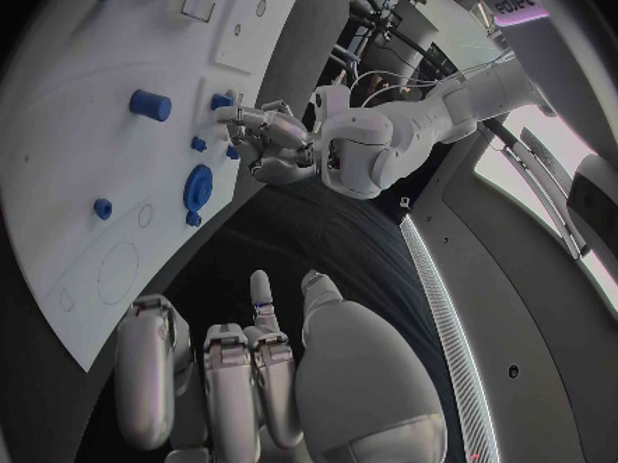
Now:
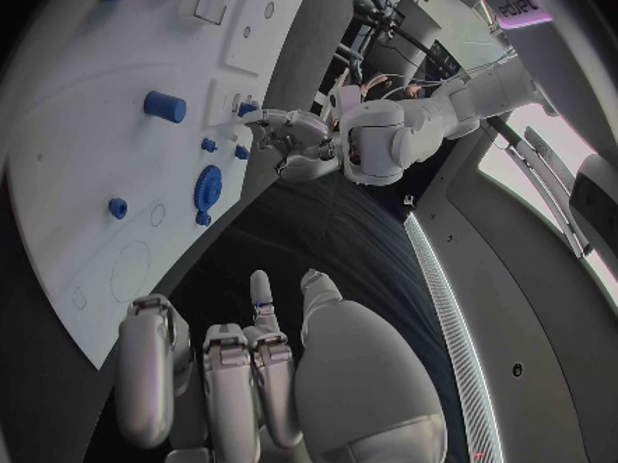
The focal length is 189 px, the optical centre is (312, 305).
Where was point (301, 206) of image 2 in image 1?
[296, 207]
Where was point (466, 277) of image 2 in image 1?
[462, 279]
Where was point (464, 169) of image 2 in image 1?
[461, 172]
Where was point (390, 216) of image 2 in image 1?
[386, 218]
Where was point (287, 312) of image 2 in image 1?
[284, 313]
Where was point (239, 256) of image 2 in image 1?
[233, 258]
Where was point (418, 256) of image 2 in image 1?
[414, 258]
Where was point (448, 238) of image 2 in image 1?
[444, 240]
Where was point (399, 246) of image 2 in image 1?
[394, 248]
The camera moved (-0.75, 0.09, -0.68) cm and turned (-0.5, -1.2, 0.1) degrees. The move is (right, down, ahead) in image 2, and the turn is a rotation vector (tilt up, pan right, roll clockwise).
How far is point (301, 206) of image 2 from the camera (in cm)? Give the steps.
Same point in image 1: (296, 207)
Lens distortion: too large to triangulate
Depth by eye ≈ 136.0 cm
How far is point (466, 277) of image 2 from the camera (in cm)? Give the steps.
Same point in image 1: (462, 279)
Lens distortion: too large to triangulate
Depth by eye ≈ 150.8 cm
